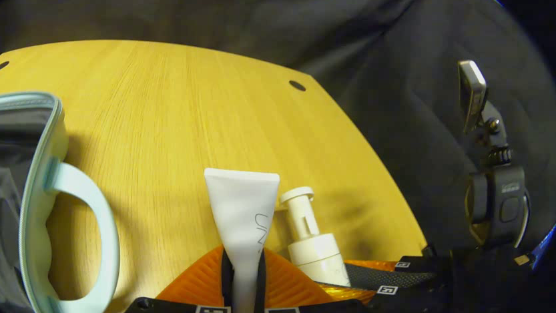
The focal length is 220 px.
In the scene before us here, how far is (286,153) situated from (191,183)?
17.1 centimetres

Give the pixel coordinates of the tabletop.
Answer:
(197, 105)

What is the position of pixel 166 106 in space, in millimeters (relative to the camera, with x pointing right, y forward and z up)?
(-173, 296, 92)

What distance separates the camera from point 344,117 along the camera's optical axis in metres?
0.60

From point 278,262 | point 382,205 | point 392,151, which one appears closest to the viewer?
point 278,262

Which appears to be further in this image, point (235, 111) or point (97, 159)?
point (235, 111)

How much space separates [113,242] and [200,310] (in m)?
0.10

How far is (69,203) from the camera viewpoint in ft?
0.43

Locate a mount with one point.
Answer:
[494, 185]

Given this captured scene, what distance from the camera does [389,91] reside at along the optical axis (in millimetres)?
763

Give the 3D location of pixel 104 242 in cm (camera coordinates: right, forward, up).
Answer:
(-11.6, 9.8, -6.7)

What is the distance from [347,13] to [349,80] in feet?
1.01

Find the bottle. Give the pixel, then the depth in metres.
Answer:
(314, 239), 0.176 metres

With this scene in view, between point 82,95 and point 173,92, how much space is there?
167 mm

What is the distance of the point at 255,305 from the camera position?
0.233ft

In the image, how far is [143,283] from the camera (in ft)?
0.42

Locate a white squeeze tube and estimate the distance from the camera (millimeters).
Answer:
[243, 212], 133 millimeters

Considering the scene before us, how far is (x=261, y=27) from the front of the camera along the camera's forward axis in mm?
537

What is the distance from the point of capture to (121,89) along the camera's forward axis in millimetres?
273

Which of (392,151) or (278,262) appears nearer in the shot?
(278,262)

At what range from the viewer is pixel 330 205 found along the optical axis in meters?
0.31
